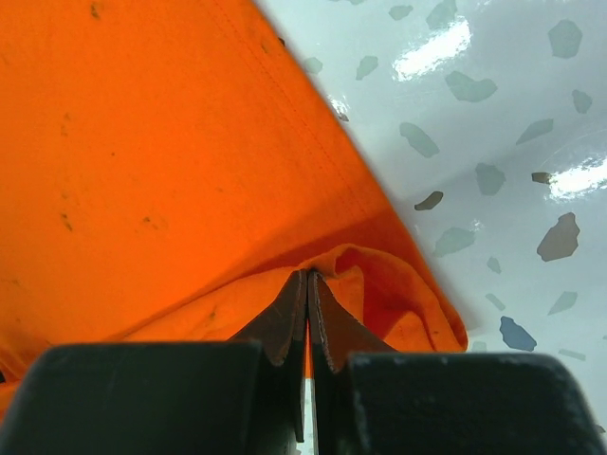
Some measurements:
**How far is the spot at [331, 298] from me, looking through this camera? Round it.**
Approximately 4 inches.

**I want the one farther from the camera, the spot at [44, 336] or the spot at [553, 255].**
Looks like the spot at [44, 336].

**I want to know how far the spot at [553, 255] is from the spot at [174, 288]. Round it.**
Around 9 inches.

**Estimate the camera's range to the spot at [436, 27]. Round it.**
5 inches or so.

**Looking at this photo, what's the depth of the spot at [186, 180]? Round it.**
9 inches, roughly.

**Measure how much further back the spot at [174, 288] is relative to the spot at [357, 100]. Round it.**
That's about 4 inches.

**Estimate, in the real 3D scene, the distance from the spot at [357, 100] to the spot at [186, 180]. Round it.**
About 4 inches, straight-line.

